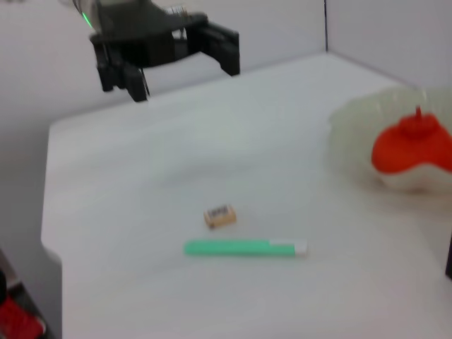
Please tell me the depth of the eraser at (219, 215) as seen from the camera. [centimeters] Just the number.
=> 46.9
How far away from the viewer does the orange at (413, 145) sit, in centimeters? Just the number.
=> 45.9
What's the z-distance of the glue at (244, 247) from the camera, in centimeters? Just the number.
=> 42.7
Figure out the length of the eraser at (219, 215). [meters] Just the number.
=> 0.036
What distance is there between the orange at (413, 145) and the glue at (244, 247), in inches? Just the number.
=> 8.3
